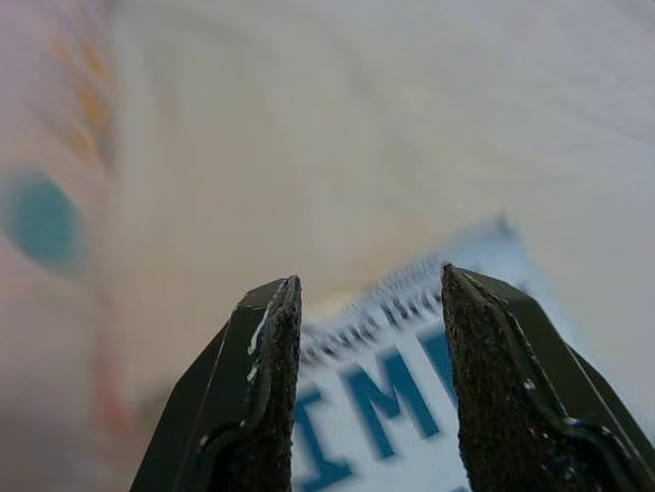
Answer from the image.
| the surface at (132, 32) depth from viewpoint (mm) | 311 |
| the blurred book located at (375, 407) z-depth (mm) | 181 |
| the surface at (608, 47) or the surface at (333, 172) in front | surface at (333, 172) |
